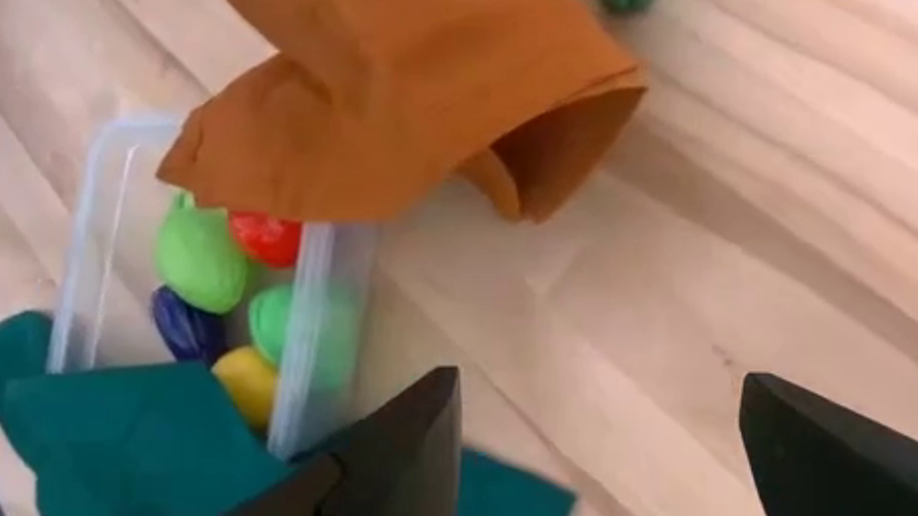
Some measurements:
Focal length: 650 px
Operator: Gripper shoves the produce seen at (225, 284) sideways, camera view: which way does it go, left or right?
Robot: left
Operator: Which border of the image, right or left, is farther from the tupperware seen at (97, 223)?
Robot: right
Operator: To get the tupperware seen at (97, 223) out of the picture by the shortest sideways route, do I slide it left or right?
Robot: left
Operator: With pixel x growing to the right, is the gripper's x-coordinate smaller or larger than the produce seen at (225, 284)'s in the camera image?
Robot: larger
